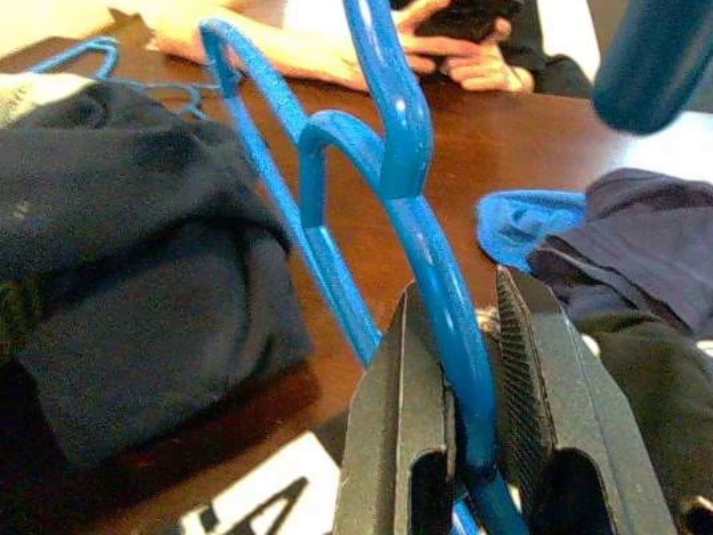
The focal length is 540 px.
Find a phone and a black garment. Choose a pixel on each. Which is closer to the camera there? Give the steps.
Phone: at (480, 1), depth ≈ 50.8 cm
Black garment: at (146, 234), depth ≈ 22.3 cm
Depths: 22.3 < 50.8
Answer: black garment
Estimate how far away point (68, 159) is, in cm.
19.7
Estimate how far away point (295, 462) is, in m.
0.214
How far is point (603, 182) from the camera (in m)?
0.372
